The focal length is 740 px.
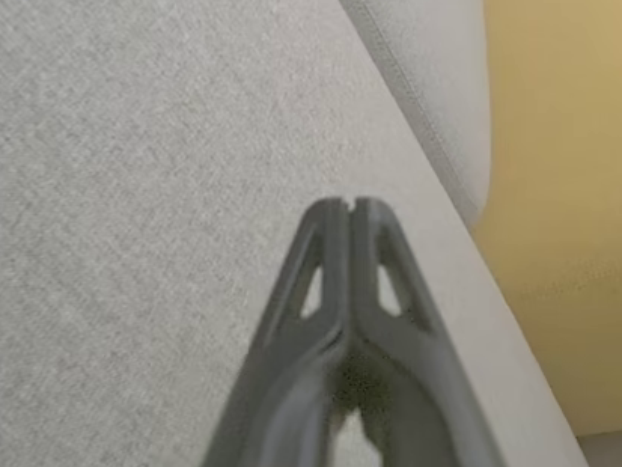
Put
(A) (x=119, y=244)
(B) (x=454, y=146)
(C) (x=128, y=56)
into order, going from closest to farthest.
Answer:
(A) (x=119, y=244)
(C) (x=128, y=56)
(B) (x=454, y=146)

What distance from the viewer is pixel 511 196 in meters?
0.892

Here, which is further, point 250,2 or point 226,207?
point 250,2

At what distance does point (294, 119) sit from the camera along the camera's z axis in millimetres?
313

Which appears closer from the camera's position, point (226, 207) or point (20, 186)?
point (20, 186)

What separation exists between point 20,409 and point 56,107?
7.7 cm

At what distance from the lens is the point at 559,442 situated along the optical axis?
1.978 feet

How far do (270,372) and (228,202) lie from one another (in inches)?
7.15

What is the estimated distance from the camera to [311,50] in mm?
358

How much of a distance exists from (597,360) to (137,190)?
745 mm

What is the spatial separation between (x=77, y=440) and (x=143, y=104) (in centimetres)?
10.0

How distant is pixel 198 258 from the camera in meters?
0.234

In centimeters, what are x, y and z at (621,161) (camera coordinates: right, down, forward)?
(36.3, -8.3, 84.1)

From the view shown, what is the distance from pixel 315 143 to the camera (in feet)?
1.066

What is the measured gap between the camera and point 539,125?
37.61 inches

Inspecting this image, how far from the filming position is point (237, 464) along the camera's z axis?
65 millimetres

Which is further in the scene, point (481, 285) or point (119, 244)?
point (481, 285)

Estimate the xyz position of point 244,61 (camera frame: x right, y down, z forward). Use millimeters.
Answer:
(-26, -69, 289)

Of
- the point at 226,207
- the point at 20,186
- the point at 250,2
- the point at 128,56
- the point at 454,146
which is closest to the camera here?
the point at 20,186

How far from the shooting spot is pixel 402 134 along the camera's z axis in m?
0.468

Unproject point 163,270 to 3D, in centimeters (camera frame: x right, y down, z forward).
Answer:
(-4.3, 1.0, 21.9)

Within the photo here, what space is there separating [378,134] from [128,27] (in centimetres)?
20.4

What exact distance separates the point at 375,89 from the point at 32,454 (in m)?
0.321
